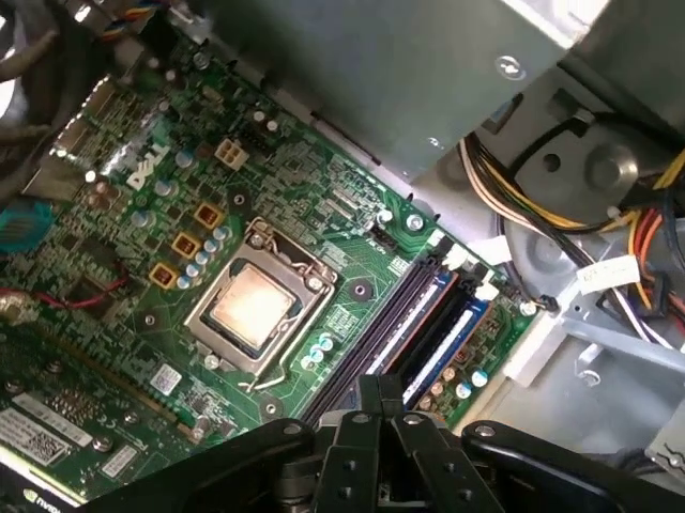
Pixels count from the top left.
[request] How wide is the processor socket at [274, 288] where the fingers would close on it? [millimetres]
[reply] 50 mm
